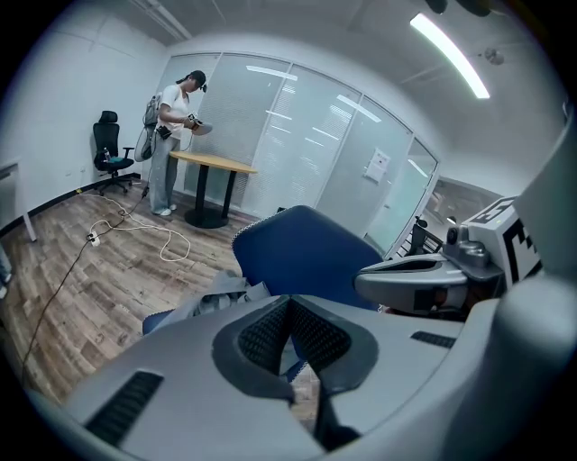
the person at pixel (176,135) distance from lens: 0.996 m
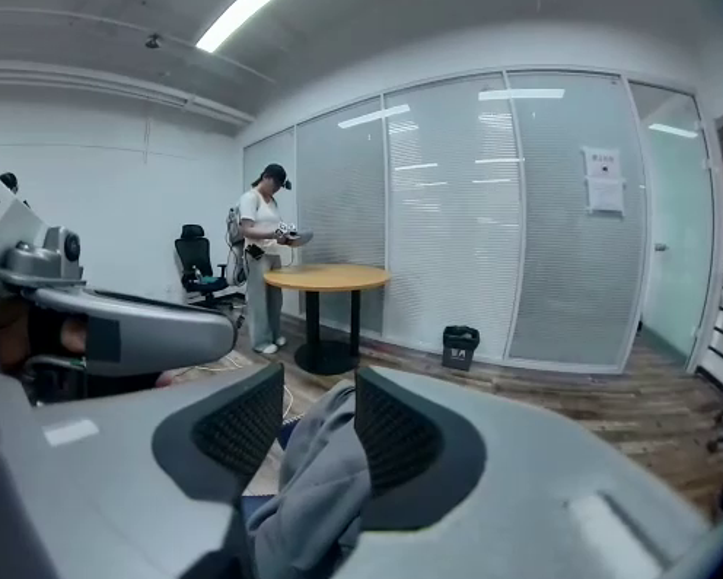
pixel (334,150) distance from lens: 1.941 m
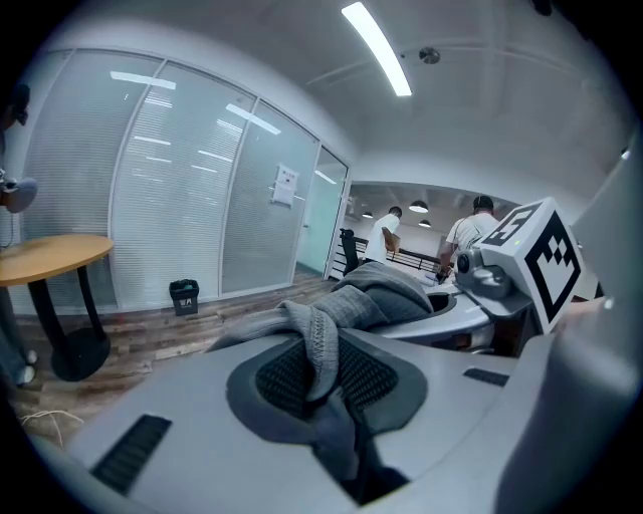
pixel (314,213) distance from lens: 2.622 m
